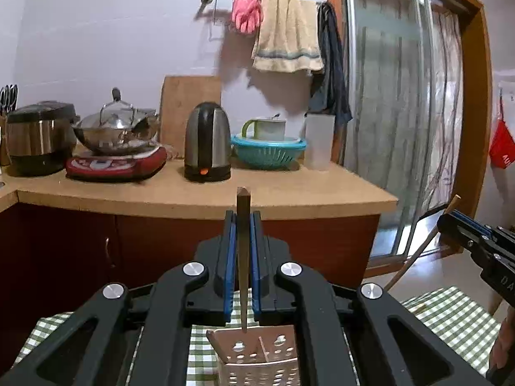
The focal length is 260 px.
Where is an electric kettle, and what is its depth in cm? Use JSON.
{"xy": [207, 128], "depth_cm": 71.3}
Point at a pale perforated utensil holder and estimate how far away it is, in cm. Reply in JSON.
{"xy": [258, 367], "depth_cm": 21.8}
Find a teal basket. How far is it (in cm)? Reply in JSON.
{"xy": [260, 155], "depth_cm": 89.8}
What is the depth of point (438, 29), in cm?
140.0
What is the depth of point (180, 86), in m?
1.062
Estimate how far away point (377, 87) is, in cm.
144.9
